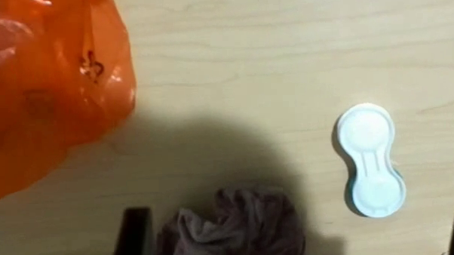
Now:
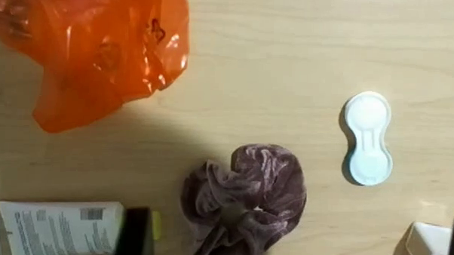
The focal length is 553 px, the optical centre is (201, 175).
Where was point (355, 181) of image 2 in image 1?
[362, 213]
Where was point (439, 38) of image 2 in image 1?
[443, 26]
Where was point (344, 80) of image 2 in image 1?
[331, 93]
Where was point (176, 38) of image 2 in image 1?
[118, 70]
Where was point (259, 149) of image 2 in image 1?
[237, 192]
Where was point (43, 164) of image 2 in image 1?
out of view
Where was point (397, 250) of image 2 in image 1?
out of view
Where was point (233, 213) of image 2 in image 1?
out of view
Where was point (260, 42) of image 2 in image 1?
[221, 61]
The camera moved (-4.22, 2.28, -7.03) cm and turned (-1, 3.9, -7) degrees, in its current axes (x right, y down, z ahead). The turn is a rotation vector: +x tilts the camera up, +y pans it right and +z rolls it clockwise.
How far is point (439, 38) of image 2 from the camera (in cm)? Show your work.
Same point in image 1: (443, 26)
Lens distortion: small
Corrected for the turn = (443, 26) rotated by (1, -3.9, 7) degrees = (417, 48)
Disparity in x = 417 - 439 = -22 px
Pixels from centre = 417 - 201 = 216 px
Depth = (focal length * move right - pixels from centre * move ahead) / disparity = (553 * (-4.22) - 216 * (-7.03)) / (-22) = (-2333.66 - (-1518.48)) / (-22) = -815.18 / (-22) = 37.1 cm
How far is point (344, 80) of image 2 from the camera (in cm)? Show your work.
Same point in image 1: (331, 93)
Lens distortion: small
Corrected for the turn = (331, 93) rotated by (1, -3.9, 7) degrees = (302, 98)
Disparity in x = 302 - 344 = -42 px
Pixels from centre = 302 - 201 = 101 px
Depth = (focal length * move right - pixels from centre * move ahead) / disparity = (553 * (-4.22) - 101 * (-7.03)) / (-42) = (-2333.66 - (-710.03)) / (-42) = -1623.63 / (-42) = 38.7 cm
